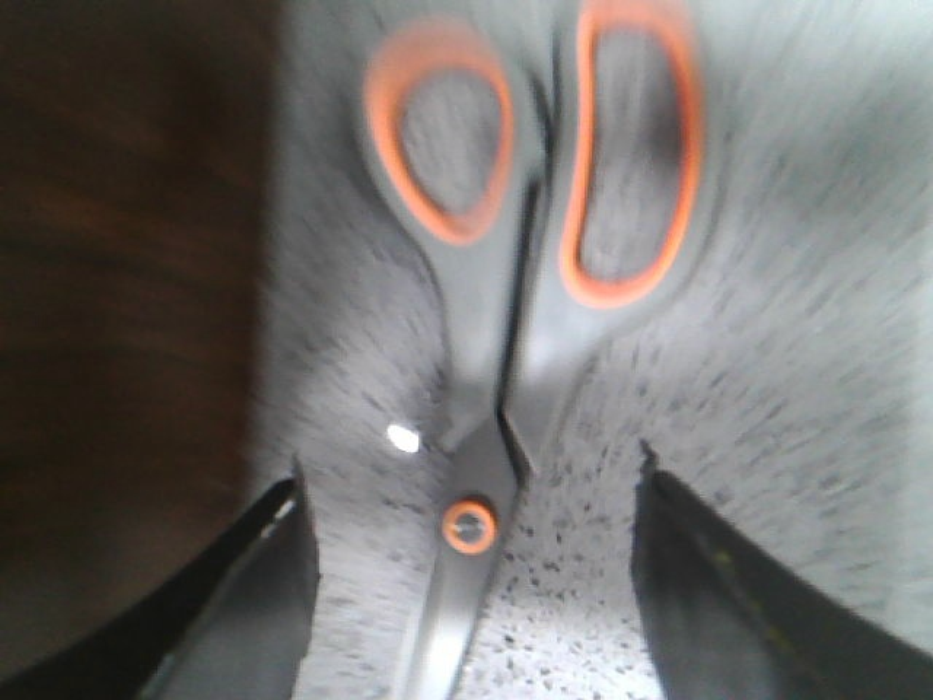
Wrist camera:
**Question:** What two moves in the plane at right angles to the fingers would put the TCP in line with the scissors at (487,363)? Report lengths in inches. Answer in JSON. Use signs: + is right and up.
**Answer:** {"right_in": 0.1, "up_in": 0.4}

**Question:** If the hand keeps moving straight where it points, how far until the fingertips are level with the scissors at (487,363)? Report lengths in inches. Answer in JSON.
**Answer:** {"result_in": 1.8}

